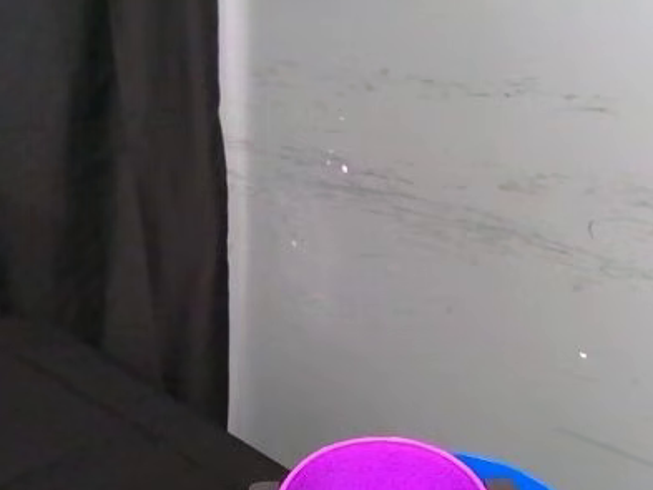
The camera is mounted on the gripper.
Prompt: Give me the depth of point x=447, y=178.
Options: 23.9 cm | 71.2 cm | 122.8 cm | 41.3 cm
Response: 71.2 cm

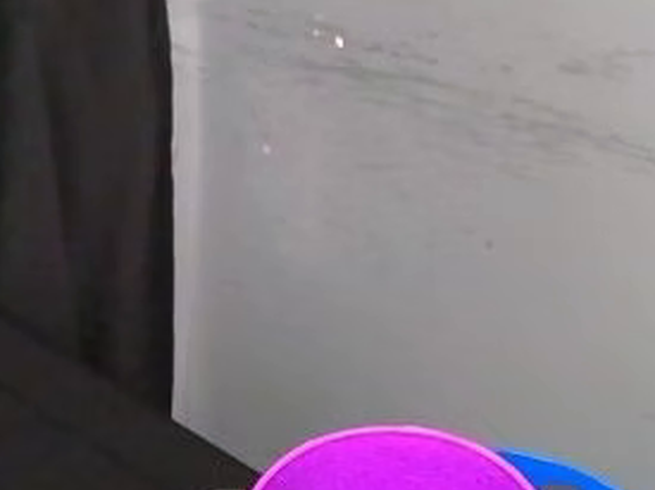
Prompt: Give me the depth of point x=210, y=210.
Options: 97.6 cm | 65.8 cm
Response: 97.6 cm

